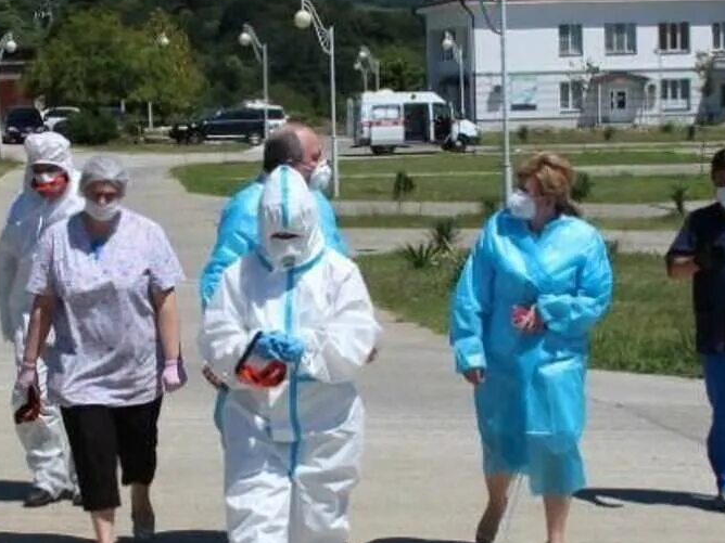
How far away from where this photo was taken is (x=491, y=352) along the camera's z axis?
8161 millimetres

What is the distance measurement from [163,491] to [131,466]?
160cm

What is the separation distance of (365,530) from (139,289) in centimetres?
171

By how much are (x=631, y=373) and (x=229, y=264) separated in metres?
8.14

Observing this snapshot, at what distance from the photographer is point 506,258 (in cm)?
806

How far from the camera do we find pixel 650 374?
49.3 ft

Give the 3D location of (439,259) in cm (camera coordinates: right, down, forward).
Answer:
(94, -15, 2464)

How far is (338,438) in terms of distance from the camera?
676 cm

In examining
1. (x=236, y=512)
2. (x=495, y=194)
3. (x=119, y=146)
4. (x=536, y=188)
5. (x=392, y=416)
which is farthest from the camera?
(x=119, y=146)

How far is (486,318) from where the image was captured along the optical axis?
26.7 ft

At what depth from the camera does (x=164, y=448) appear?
37.0ft

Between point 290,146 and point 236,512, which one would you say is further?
point 290,146

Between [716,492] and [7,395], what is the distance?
5.30 meters

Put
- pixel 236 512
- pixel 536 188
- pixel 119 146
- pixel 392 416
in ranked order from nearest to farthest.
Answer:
pixel 236 512 → pixel 536 188 → pixel 392 416 → pixel 119 146

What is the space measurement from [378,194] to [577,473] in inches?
1439

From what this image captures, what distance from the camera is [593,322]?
8.10 metres

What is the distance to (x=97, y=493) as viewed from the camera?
26.4 feet

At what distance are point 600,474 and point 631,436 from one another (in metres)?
1.33

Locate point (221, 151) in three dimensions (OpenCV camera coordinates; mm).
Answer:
(-5169, -4426, 73498)

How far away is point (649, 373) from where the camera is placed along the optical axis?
593 inches

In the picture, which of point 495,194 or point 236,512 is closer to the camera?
point 236,512

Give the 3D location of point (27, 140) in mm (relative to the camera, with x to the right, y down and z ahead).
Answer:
(-1593, -625, 9493)
